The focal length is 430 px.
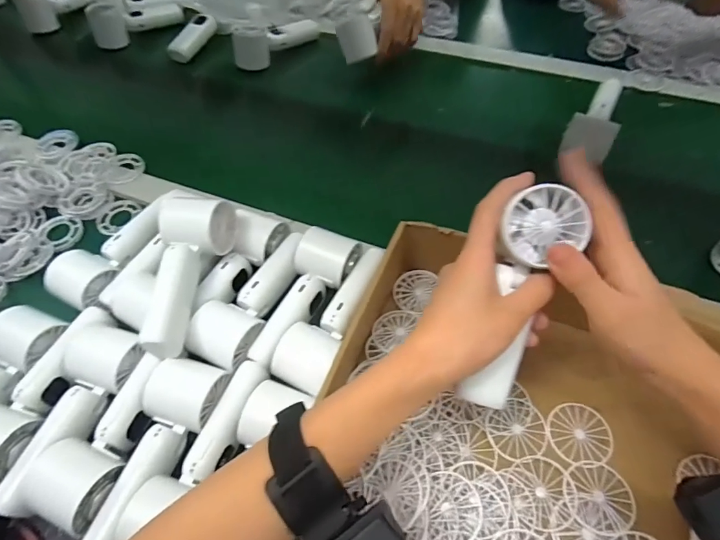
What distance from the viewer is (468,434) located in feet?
1.175

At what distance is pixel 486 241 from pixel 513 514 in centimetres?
20.6

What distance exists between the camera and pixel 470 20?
34.35 inches

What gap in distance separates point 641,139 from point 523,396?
0.410 m

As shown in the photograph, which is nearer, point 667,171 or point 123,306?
point 123,306

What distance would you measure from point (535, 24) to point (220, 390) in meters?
0.812

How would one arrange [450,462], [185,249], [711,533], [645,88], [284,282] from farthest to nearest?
[645,88]
[284,282]
[185,249]
[450,462]
[711,533]

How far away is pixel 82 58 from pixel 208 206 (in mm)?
743

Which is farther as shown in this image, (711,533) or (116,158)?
(116,158)

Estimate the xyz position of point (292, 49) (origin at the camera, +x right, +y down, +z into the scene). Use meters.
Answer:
(-0.120, -0.392, 0.754)

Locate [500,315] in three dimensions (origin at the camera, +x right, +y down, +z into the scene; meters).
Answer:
(0.088, 0.029, 0.268)

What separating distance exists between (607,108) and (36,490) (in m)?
0.708

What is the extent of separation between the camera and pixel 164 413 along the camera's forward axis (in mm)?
360

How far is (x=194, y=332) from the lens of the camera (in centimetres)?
38.2

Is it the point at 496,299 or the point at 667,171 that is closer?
the point at 496,299

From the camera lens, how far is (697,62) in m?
0.631

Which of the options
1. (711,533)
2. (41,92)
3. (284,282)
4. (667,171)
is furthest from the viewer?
(41,92)

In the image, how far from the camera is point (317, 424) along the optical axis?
247 millimetres

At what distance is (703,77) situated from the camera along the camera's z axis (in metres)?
0.618

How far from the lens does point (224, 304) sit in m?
0.408

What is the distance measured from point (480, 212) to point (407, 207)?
385 mm

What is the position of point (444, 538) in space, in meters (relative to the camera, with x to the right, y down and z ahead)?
(0.060, 0.190, 0.302)

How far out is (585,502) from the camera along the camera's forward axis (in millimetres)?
325
